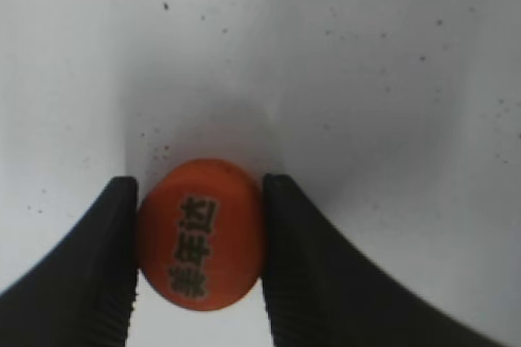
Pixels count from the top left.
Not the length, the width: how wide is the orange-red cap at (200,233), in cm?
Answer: 2.6 cm
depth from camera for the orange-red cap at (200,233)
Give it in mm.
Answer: 106 mm
